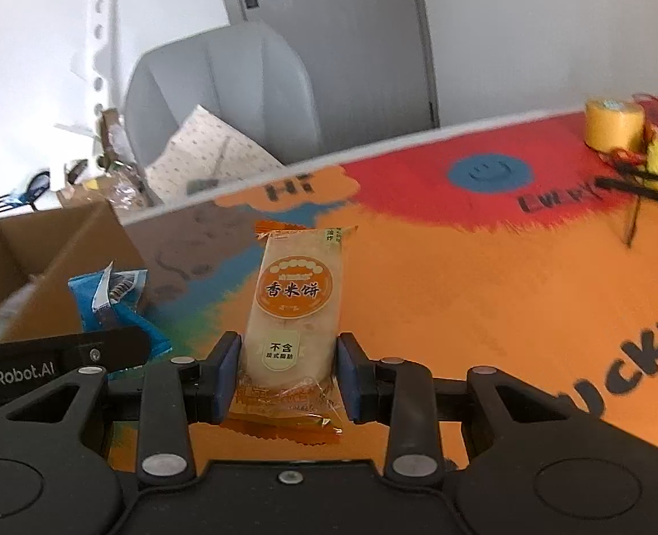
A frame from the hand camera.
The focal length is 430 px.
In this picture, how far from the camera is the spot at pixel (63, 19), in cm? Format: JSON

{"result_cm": 138.1}

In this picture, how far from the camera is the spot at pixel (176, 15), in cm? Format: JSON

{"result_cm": 151.0}

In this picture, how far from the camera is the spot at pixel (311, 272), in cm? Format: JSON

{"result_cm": 15.6}

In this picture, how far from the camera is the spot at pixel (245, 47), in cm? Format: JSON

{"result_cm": 94.7}

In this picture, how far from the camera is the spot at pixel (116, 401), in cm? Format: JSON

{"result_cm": 8.3}

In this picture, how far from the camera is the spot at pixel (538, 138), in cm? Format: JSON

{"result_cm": 47.4}

